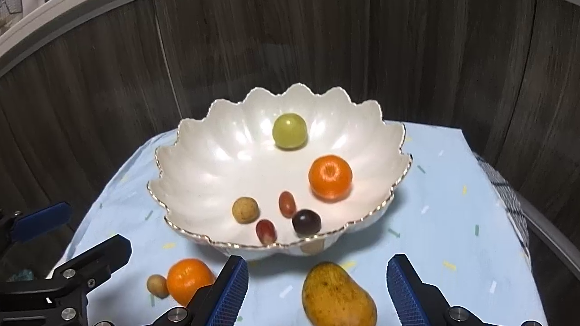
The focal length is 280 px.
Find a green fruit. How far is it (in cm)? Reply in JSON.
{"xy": [289, 128], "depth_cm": 34.9}
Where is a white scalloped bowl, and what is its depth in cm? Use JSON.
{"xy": [224, 156], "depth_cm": 35.9}
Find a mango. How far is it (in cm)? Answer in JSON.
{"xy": [339, 308], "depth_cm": 18.2}
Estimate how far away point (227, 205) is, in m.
0.30
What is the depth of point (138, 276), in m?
0.23
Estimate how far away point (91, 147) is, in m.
0.42
